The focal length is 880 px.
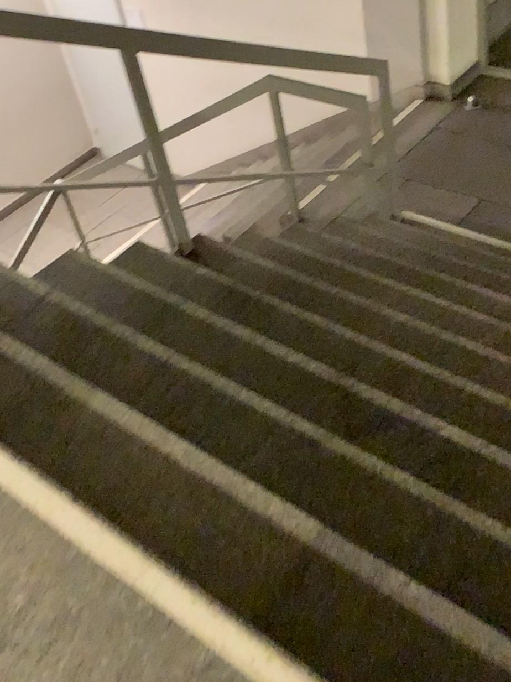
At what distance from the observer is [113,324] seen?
2506 millimetres

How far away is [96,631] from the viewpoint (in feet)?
4.72

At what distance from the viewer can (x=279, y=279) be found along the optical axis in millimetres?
3185

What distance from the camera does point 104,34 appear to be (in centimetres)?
275

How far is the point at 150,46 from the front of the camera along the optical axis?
2831 millimetres

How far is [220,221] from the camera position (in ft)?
13.9

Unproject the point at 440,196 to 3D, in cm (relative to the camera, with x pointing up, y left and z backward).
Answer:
(82, -105, -493)

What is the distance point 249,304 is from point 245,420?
2.61 ft

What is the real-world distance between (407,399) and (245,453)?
57cm

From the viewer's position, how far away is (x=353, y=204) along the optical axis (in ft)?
14.4

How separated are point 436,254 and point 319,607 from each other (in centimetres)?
253

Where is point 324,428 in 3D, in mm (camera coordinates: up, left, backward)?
(-212, -168, -2166)

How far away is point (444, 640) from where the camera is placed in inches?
59.4

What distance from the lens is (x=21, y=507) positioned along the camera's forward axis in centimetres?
165

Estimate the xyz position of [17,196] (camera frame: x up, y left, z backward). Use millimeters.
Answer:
(465, 767, -2809)

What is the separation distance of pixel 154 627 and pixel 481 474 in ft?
3.23

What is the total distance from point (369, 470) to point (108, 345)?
84 cm
